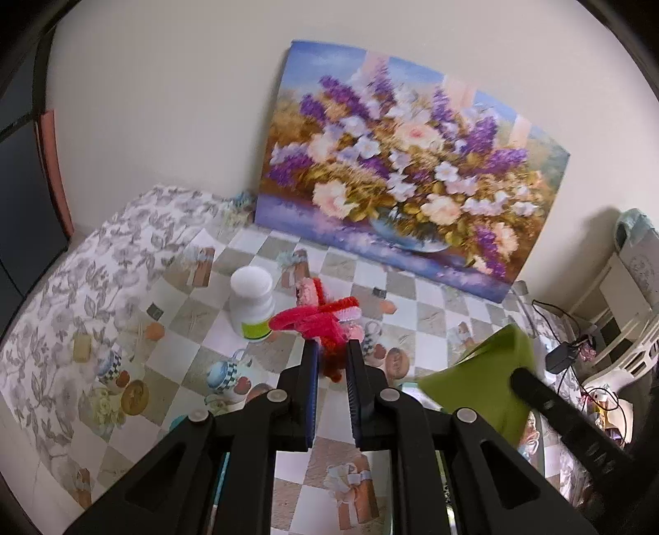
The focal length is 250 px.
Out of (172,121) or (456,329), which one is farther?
(172,121)

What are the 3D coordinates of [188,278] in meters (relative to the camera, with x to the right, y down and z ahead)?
(-0.236, -0.007, 0.381)

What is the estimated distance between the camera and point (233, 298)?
27.8cm

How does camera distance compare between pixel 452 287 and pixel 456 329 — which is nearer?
pixel 456 329

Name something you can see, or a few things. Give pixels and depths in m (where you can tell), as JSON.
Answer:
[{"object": "lime-green label", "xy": [257, 330], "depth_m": 0.311}, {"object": "grey leaf-patterned cloth", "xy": [82, 280]}]

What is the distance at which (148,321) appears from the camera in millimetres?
306

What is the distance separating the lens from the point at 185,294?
1.190 feet

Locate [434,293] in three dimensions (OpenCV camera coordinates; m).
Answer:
(0.212, 0.022, 0.477)

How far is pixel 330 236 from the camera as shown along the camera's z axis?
0.501 m

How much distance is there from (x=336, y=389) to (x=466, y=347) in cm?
25.3

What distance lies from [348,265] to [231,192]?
1.159ft

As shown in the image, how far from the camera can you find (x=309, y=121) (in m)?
0.389

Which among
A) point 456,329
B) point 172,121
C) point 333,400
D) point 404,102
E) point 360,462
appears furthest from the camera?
point 172,121

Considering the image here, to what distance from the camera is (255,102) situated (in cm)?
42.6

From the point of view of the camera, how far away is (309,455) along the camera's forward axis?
25.1cm

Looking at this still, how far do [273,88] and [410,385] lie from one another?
0.593 m

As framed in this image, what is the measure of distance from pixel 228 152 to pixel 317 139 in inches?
9.66

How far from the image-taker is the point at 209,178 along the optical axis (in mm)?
558
